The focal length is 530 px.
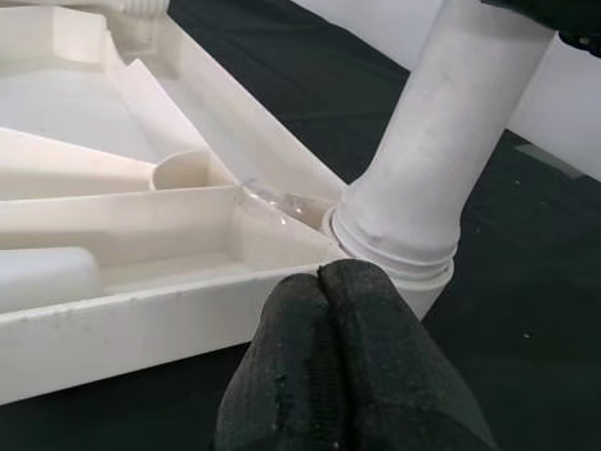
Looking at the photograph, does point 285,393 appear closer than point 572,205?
Yes

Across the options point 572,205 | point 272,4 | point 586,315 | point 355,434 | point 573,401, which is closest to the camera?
point 355,434

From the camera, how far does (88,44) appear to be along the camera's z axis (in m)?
0.36

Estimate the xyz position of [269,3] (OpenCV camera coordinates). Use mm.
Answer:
(-40, -295, 703)

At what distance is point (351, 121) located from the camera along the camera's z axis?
1.487ft

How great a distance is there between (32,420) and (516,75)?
194 millimetres

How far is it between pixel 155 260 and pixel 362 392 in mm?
183

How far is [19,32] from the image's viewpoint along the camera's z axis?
1.113 ft

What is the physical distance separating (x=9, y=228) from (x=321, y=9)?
61.2 cm

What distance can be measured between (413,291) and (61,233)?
13.8 cm

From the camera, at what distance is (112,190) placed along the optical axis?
234mm

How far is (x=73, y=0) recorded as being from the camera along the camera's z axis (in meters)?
0.35

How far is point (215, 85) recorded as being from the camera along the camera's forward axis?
1.208 feet

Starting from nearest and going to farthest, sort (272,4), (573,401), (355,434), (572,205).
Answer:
(355,434) → (573,401) → (572,205) → (272,4)

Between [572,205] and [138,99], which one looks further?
[572,205]

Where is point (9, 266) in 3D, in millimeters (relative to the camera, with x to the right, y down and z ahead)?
(-97, 14, 174)

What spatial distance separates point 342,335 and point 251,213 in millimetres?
162

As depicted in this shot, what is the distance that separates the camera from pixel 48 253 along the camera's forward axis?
0.607ft

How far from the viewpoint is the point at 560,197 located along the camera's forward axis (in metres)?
0.44

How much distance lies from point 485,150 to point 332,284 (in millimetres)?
123

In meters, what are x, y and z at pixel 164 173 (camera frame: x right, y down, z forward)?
(-0.061, -0.023, 0.236)

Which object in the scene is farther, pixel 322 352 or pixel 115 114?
pixel 115 114

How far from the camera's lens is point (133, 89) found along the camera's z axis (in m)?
0.34
